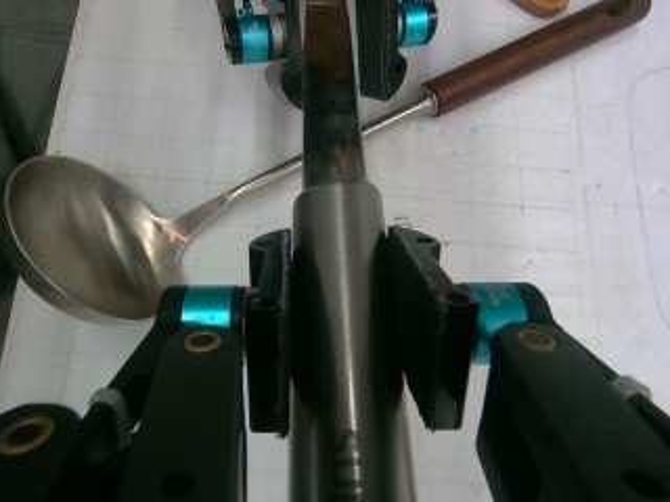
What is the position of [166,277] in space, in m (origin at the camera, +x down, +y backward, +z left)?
(0.011, -0.177, 0.068)

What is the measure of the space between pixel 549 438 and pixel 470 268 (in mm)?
153

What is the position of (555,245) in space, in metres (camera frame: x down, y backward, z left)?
(-0.002, -0.212, -0.098)

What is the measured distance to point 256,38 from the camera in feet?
0.485

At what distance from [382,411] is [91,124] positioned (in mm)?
192

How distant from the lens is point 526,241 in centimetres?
21.1

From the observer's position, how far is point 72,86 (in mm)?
203

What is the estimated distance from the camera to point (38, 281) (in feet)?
0.412

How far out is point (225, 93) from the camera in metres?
0.211

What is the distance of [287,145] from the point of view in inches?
8.21

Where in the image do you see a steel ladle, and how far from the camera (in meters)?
[74,241], 0.149 meters

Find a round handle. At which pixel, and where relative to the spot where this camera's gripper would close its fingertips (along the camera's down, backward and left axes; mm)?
(338, 237), offset (-11, 25, -2)

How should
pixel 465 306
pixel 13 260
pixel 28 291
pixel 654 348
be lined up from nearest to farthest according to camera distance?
pixel 465 306, pixel 13 260, pixel 28 291, pixel 654 348

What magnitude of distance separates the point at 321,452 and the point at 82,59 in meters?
0.218

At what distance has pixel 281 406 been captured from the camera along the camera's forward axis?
0.072 metres

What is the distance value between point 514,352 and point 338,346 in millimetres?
28

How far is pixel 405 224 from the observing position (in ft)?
0.674

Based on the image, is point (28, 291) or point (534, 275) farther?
point (534, 275)

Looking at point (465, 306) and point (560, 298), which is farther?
point (560, 298)
